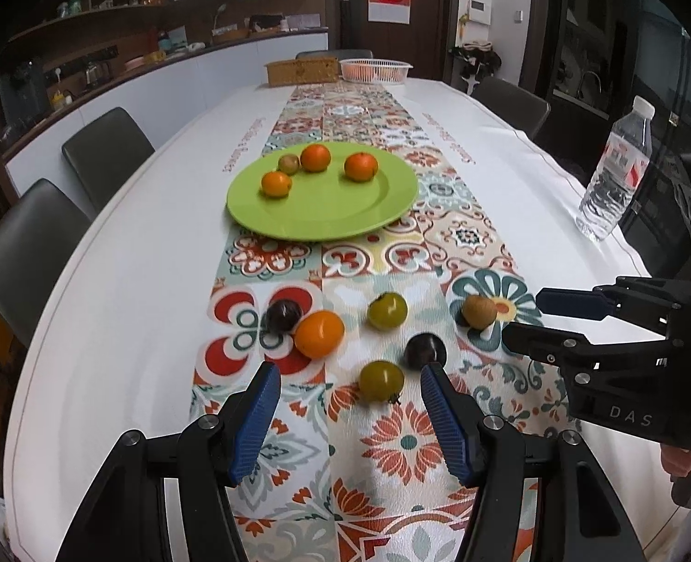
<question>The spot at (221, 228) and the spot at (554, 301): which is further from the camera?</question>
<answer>The spot at (221, 228)</answer>
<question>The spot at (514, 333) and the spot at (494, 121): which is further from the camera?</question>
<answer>The spot at (494, 121)</answer>
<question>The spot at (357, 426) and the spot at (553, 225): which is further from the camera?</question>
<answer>The spot at (553, 225)</answer>
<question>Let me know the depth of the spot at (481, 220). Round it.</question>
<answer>29 cm</answer>
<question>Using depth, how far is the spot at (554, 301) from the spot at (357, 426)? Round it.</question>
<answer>15 cm</answer>
